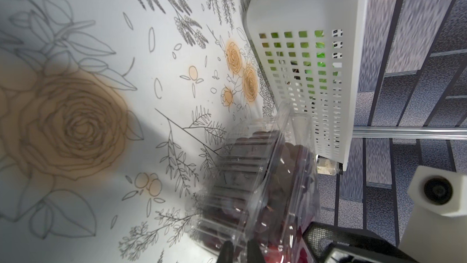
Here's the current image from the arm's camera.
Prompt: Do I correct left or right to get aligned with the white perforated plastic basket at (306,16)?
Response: right

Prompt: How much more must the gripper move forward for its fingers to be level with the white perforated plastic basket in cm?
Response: 11.5

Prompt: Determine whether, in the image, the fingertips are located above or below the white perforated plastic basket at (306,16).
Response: below

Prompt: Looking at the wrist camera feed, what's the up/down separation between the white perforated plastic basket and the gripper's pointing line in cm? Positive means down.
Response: -10.4

